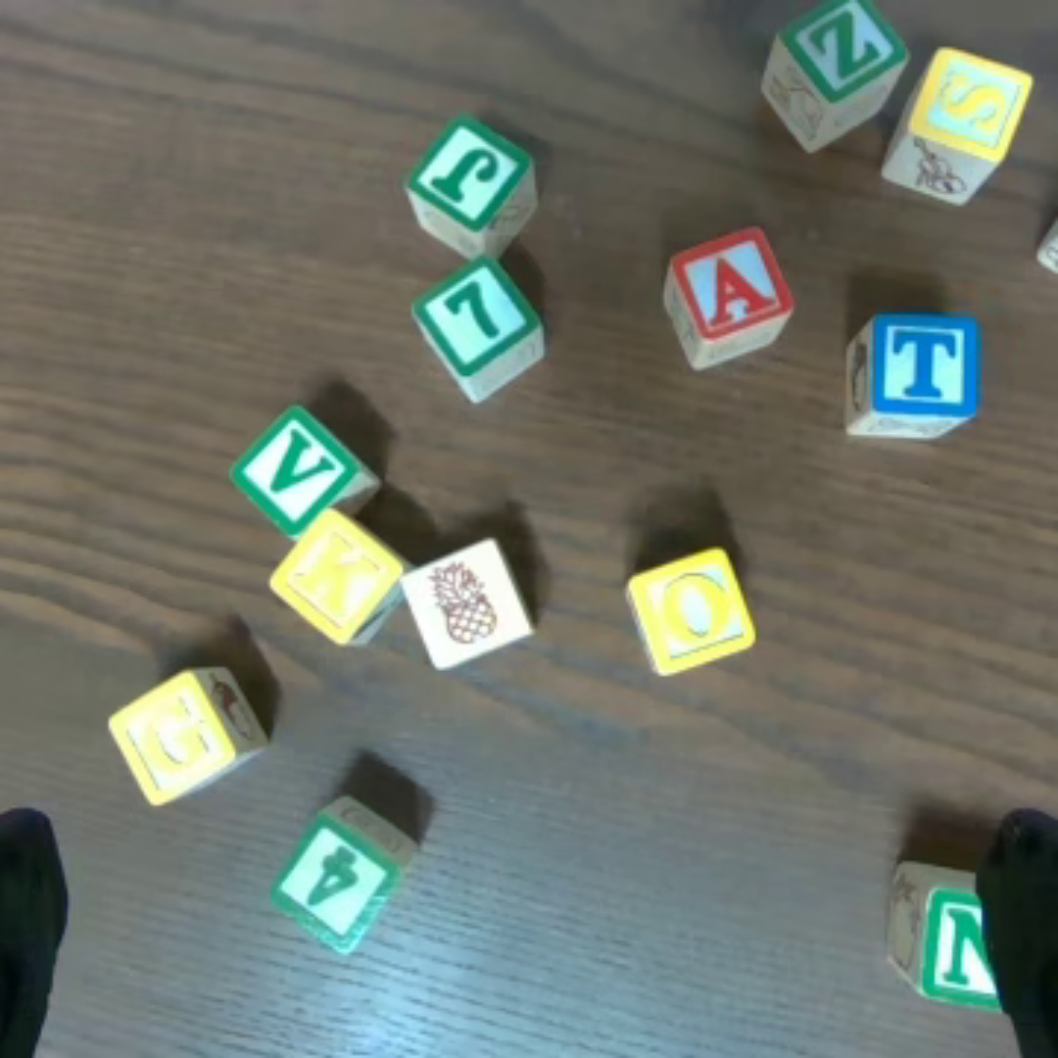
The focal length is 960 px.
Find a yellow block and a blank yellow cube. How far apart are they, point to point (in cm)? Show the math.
Yellow block: at (971, 89), depth ≈ 28.6 cm
Blank yellow cube: at (189, 733), depth ≈ 28.0 cm
Difference across the image ≈ 30.3 cm
Depth difference = 28.6 − 28.0 = 0.6 cm
Total distance = √(difference across the image² + depth difference²) = √(30.3² + 0.6²) = 30.3 cm
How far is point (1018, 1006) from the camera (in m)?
0.085
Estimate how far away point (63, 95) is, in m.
0.344
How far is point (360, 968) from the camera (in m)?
0.298
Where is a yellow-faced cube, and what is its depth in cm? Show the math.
Position in the image: (686, 598)
Edges: (638, 629), (742, 595)
Span in the image = √((742 − 638)² + (629 − 595)²) = 109 px
Physical span ≈ 3.1 cm
Depth = focal length × physical span ÷ span in the image = 960 × 3.1 ÷ 109 = 27.3 cm
